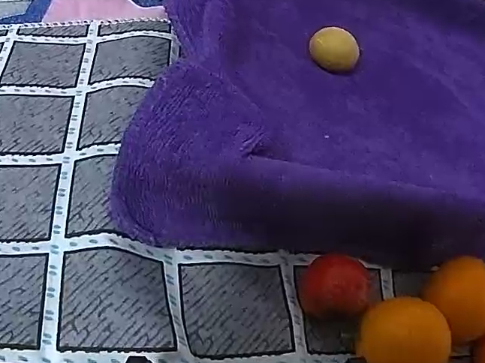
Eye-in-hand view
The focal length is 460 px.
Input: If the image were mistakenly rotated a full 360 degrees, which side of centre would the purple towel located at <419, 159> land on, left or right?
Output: Right.
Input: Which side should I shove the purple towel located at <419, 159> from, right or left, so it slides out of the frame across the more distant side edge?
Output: Right.
